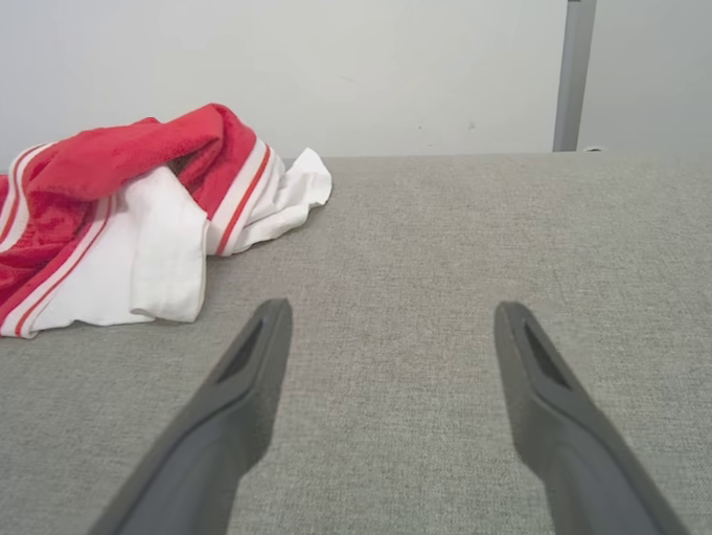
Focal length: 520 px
> In this photo, does the surface at column 479, row 117 lie less than 100 cm from the point the shot was taken from?
Yes
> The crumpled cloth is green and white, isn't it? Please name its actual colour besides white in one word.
Red
> What distance is the point near column 86, row 225 from the camera at (cm)?
32.1 cm
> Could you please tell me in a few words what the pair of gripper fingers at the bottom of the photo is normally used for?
Grasping and picking up objects.
> Report the depth value at the surface at column 16, row 437. In cm, please.
23.2 cm
> how far away is the point near column 86, row 225 from the surface at column 703, row 50
In cm, please.
64.3 cm
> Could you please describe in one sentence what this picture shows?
A crumpled red and white striped cloth lies at the left on a grey fabric-covered surface in front of a pale wall or panel, with two grey gripper fingers in the foreground.
